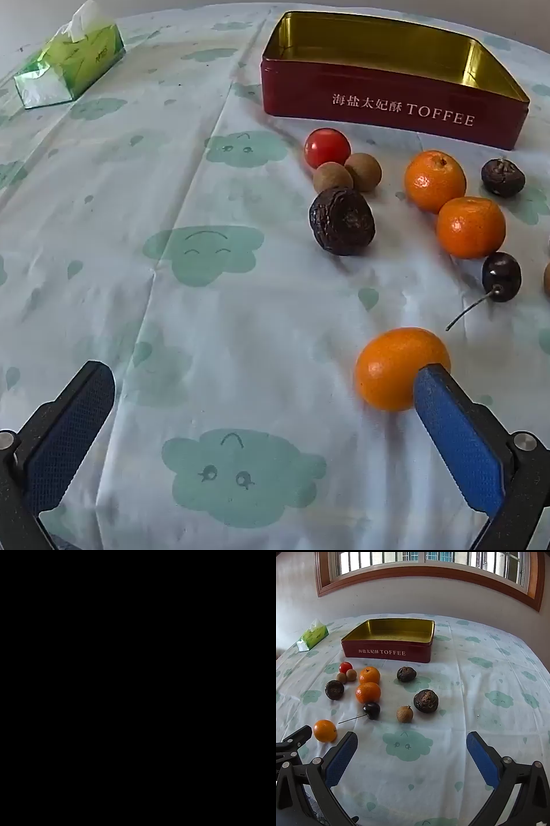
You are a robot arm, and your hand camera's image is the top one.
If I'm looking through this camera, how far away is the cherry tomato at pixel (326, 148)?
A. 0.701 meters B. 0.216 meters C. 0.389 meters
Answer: B. 0.216 meters
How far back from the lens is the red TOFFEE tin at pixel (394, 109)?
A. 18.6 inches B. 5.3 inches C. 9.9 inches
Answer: C. 9.9 inches
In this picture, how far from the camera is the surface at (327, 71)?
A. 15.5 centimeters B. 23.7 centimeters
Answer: B. 23.7 centimeters
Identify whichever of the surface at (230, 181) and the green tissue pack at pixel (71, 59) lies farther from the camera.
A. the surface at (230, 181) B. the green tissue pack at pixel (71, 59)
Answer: B. the green tissue pack at pixel (71, 59)
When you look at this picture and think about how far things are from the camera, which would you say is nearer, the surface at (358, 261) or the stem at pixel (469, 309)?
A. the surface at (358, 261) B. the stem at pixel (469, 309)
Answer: B. the stem at pixel (469, 309)
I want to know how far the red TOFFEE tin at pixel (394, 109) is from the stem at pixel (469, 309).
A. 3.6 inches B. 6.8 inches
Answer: B. 6.8 inches
